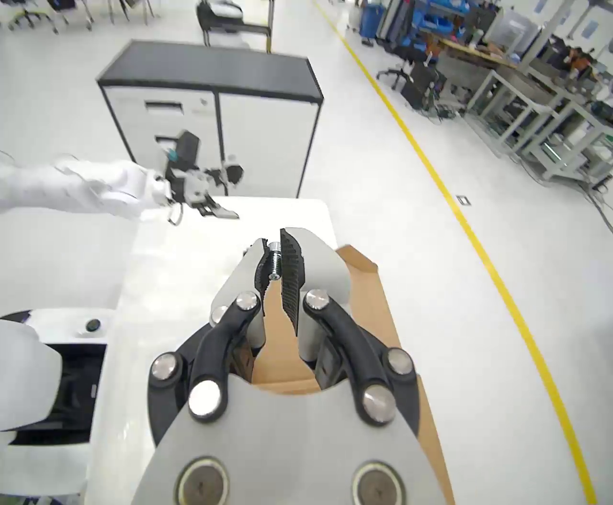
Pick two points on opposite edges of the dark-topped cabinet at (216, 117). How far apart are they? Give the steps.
True span ≈ 73.1 cm
Edges: (105, 101), (314, 132)
Span in pixels = √((314 - 105)² + (132 - 101)²) = 211 px
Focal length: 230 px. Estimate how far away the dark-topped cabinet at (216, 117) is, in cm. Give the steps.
Distance = focal length · true span / span in pixels = 230 · 73.1 / 211 = 79.7 cm
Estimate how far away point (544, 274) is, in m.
1.732
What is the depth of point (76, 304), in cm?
112.2
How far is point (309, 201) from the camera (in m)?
0.821
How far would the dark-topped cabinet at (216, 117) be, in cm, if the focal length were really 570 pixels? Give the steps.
Distance = focal length · true span / span in pixels = 570 · 73.1 / 211 = 197.5 cm
